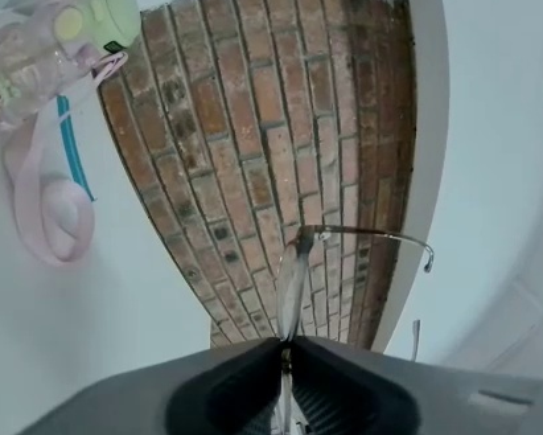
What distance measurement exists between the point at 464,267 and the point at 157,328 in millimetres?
1013

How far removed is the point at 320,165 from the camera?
0.475m

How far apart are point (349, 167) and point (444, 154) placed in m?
0.229

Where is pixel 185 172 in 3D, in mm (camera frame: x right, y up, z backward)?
(-185, 99, -420)

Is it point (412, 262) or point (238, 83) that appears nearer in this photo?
point (238, 83)

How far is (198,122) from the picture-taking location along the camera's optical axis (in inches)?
15.12

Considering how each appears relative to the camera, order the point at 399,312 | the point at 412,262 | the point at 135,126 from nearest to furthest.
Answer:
the point at 135,126
the point at 412,262
the point at 399,312

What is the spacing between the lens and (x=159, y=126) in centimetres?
37.0

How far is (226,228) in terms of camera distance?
49.4 centimetres

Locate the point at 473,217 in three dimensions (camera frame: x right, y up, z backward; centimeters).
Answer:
(61.3, 2.1, -44.2)

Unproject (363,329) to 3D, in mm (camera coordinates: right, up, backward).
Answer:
(521, -631, -945)

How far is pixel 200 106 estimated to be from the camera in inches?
14.65

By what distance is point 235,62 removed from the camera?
351 mm

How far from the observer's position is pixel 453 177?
0.372 meters

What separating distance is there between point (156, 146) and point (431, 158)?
61.6 centimetres

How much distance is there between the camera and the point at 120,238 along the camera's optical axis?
1.094 feet

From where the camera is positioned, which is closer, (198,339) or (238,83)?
(238,83)

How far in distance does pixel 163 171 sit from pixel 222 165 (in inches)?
5.08

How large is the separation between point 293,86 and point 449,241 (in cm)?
60.5

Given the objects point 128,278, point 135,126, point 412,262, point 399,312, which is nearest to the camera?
point 128,278

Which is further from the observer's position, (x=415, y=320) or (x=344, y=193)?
(x=415, y=320)

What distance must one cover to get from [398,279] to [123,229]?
33.89 inches

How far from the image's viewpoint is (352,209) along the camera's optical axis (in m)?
0.550
